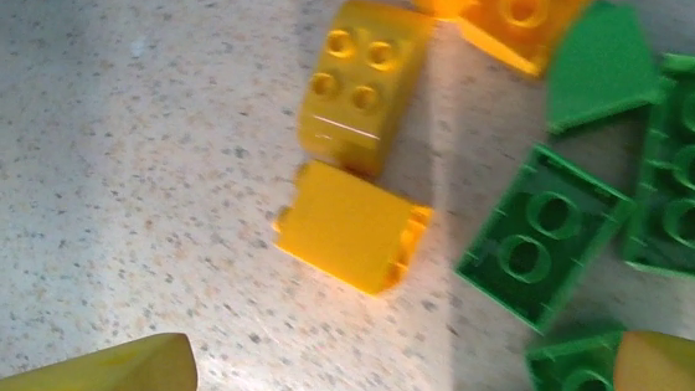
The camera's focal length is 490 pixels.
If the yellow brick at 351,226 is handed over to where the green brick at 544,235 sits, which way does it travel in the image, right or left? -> right
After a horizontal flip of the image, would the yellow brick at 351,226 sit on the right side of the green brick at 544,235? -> yes
